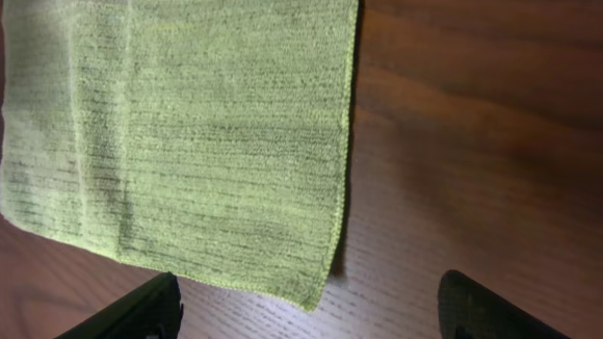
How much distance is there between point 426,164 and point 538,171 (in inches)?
1.66

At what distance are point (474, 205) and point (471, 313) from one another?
0.08 meters

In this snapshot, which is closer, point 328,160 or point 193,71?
point 328,160

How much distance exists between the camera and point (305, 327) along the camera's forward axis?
173 mm

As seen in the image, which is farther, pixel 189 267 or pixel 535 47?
pixel 189 267

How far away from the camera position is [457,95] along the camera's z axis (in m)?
0.14

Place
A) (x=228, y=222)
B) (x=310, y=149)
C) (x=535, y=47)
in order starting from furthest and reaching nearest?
(x=228, y=222) > (x=310, y=149) > (x=535, y=47)

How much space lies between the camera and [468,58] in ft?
0.47

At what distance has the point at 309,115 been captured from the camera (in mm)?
172

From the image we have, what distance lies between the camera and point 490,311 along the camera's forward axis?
7.0 centimetres

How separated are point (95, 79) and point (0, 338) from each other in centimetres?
24.6

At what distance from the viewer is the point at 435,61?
14.8 cm

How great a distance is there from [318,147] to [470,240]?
0.08m

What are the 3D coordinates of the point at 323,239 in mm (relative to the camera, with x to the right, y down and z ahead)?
(11, 35, 167)

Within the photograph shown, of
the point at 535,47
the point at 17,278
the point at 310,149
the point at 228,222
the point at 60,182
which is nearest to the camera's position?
the point at 535,47

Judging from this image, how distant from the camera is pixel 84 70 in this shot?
24.2 cm

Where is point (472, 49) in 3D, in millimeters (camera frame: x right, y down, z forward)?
(73, -51, 142)

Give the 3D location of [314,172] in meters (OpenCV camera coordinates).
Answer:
(0.007, 0.001, 0.168)

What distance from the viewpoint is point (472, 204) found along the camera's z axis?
14.2 centimetres

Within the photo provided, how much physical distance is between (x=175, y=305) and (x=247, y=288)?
9.2 centimetres

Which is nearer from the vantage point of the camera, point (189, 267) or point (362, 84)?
point (362, 84)

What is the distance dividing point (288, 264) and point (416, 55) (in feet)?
0.39

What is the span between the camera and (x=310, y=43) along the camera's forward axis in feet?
0.57
